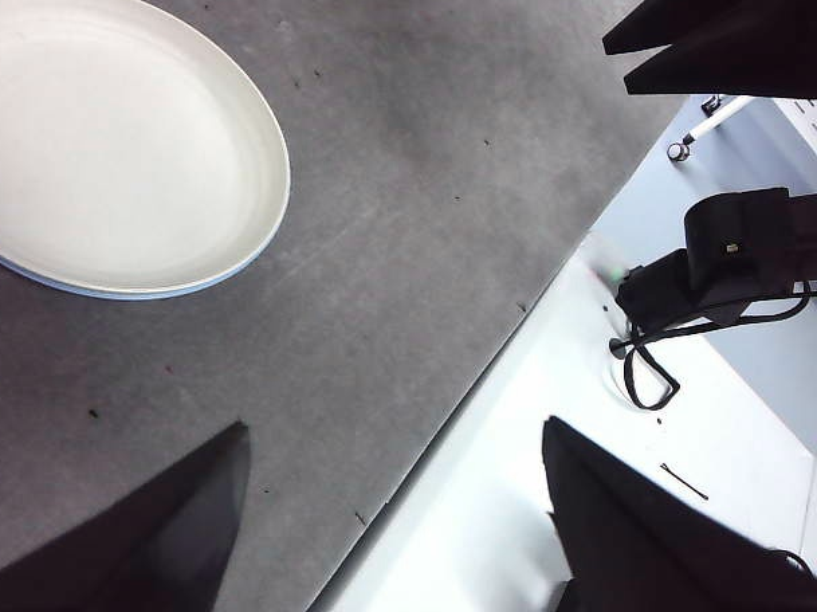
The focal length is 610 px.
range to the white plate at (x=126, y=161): 365 mm
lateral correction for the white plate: left
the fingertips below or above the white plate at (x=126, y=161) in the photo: below
